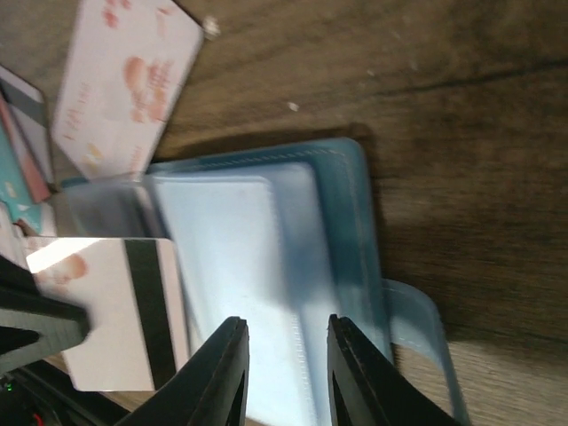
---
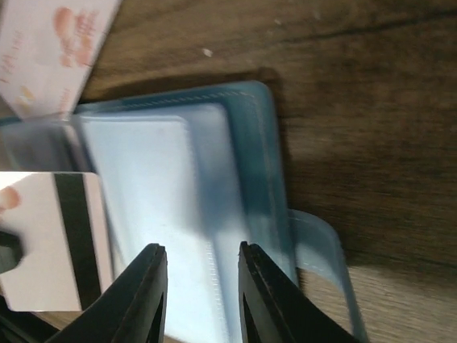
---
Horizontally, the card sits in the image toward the left.
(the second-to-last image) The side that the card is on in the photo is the left.
